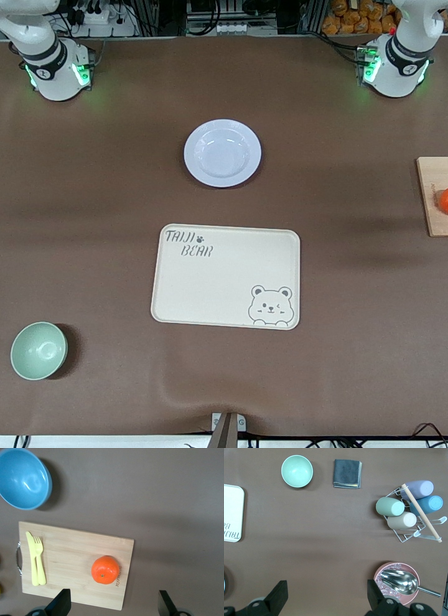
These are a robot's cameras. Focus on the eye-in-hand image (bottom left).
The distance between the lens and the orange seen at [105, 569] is 38.4 cm.
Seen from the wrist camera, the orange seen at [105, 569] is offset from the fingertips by 3.9 cm to the left.
